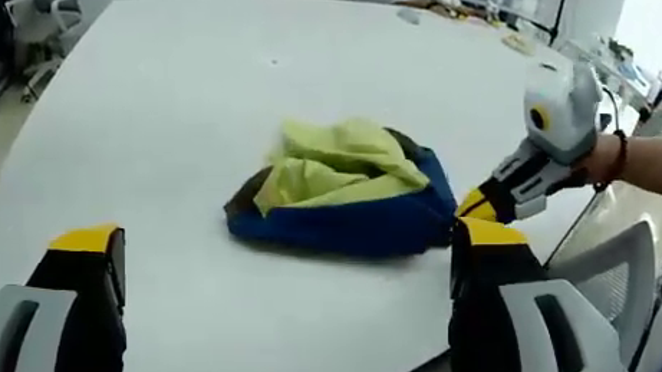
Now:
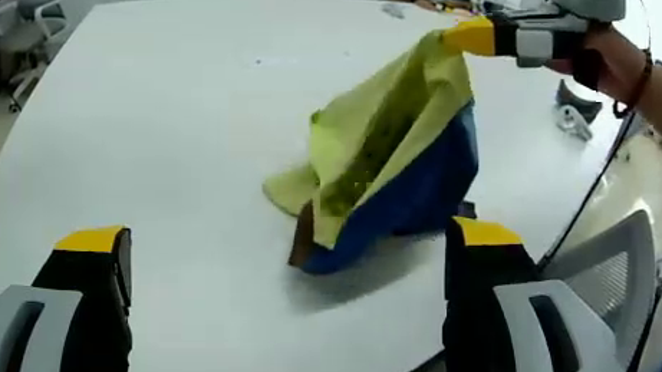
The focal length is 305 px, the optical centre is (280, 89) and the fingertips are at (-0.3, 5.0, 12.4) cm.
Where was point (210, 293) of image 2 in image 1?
[206, 289]
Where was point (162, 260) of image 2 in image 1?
[158, 255]
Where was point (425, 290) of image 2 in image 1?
[416, 295]
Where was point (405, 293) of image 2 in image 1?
[398, 297]
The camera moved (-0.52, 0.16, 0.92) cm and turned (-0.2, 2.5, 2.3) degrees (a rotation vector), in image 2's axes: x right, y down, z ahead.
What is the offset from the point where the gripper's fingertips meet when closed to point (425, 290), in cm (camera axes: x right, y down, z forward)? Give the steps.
In image 1: (416, 295)
Lens distortion: too large to triangulate
Depth by eye ≈ 23.6 cm
Right of the camera ≈ 14.8 cm
Down from the camera ≈ 20.6 cm
From the fingertips = (right, down, depth) - fingertips = (14.8, 20.6, 23.6) - (-0.3, 5.0, 12.4) = (15.1, 15.6, 11.2) cm
Would closing now pinch that exact spot? no
